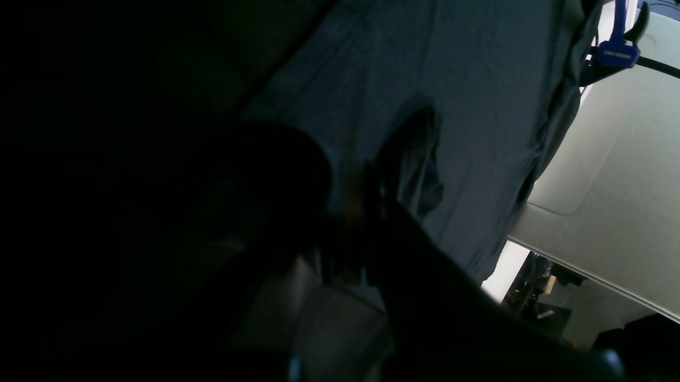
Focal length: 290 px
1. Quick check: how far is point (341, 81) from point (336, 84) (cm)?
0.3 cm
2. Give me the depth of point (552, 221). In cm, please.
71.5 cm
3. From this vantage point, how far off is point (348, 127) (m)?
0.165 m
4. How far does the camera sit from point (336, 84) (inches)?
5.8 in
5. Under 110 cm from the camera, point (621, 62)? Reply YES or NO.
YES
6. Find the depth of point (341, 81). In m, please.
0.148 m
